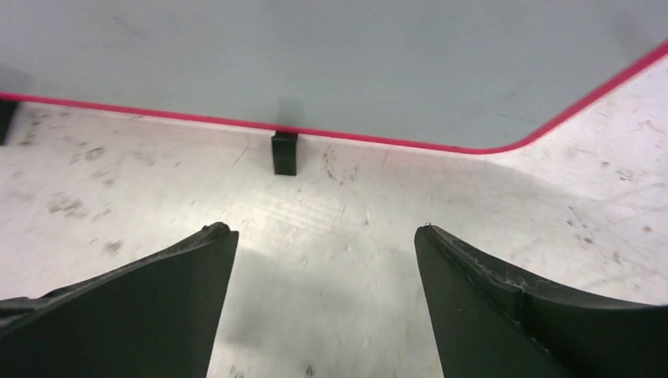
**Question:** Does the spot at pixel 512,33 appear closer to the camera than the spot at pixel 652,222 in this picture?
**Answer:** yes

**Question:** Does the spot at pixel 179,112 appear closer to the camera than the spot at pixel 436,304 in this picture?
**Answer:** no

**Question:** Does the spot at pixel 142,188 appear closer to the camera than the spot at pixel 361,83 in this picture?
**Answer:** no

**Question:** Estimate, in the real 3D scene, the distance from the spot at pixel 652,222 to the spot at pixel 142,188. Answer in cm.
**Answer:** 30.7

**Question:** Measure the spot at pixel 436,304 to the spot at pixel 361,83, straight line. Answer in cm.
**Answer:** 9.0

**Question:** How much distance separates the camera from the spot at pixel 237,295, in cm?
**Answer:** 18.1

